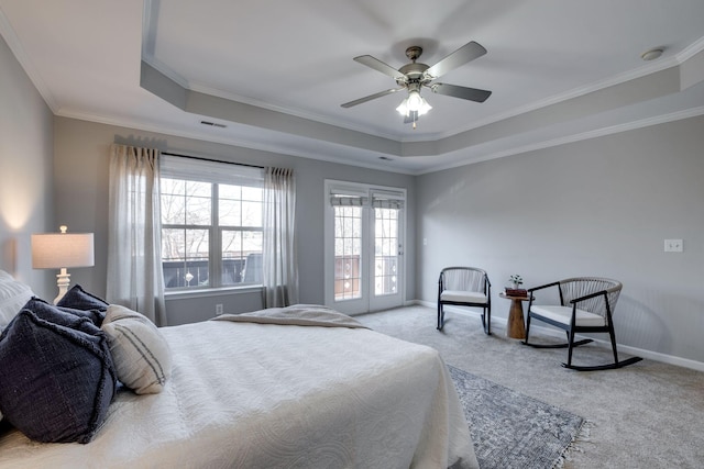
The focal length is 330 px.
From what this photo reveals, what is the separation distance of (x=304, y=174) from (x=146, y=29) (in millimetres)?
2575

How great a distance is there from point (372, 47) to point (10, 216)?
284 centimetres

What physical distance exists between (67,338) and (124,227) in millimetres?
2706

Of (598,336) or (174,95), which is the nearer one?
(174,95)

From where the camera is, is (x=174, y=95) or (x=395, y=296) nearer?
(x=174, y=95)

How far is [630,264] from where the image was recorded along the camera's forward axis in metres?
3.57

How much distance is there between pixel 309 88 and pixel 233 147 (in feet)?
4.60

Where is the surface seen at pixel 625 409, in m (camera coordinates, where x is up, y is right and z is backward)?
(-1.28, 1.99, -2.40)

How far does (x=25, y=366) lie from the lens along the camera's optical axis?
1.01m

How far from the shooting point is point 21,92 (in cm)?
232

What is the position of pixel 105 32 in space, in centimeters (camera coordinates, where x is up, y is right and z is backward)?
(124, -151, -201)

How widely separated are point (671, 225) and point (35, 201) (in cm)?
582

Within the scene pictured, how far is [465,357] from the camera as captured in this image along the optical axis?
3.43 m

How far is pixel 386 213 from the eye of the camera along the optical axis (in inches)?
225

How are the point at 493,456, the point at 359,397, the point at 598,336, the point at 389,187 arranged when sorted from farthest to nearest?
the point at 389,187, the point at 598,336, the point at 493,456, the point at 359,397

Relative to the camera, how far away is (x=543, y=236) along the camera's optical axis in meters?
4.29

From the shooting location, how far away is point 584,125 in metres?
3.58

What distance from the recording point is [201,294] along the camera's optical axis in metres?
3.89

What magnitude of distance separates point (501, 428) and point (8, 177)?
3.60 m

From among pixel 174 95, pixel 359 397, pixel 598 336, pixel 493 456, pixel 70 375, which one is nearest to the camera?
pixel 70 375

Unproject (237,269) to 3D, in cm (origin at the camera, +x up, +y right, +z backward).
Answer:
(-45, -148, -423)

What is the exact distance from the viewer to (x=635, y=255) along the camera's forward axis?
3.54 meters

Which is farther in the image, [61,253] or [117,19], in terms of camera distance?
[61,253]
